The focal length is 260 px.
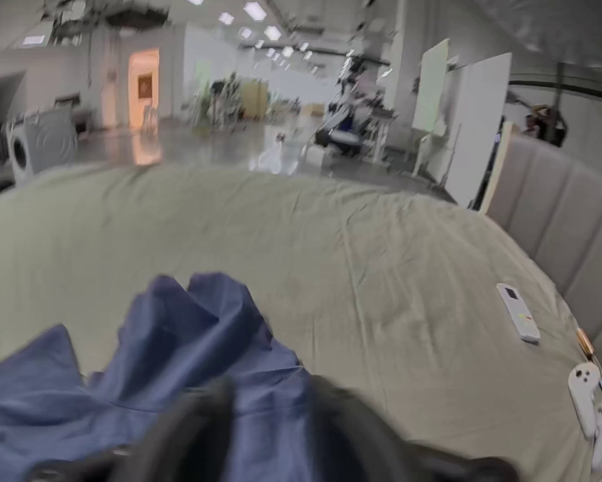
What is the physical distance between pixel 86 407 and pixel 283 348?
203 millimetres

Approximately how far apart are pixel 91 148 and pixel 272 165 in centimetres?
382.3

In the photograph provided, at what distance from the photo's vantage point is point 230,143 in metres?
3.87

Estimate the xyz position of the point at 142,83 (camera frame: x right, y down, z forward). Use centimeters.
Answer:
(-413.0, -450.0, 531.9)

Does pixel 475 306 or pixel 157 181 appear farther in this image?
pixel 157 181

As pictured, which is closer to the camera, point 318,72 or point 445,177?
point 445,177

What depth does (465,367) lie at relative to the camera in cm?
25.9

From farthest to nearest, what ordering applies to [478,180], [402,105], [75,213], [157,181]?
[402,105], [478,180], [157,181], [75,213]

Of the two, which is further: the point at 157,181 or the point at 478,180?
the point at 478,180

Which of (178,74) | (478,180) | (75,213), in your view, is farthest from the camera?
(178,74)

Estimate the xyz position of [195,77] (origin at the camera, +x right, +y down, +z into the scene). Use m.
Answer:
(-2.705, -4.548, 5.726)

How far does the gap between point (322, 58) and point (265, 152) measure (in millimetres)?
4241

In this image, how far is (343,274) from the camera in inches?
15.20

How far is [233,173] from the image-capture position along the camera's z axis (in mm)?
760

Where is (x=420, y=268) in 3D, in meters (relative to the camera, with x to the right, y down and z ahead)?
(0.220, 0.045, 0.440)

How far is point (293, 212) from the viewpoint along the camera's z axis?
55.5cm

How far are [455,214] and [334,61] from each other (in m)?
6.72

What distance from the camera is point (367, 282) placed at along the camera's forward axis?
37.9cm

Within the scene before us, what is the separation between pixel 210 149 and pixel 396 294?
144.63 inches

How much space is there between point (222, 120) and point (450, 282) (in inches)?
230.78

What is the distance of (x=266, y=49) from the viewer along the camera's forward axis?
556.8 cm

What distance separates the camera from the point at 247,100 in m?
6.01

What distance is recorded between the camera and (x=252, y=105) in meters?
6.08
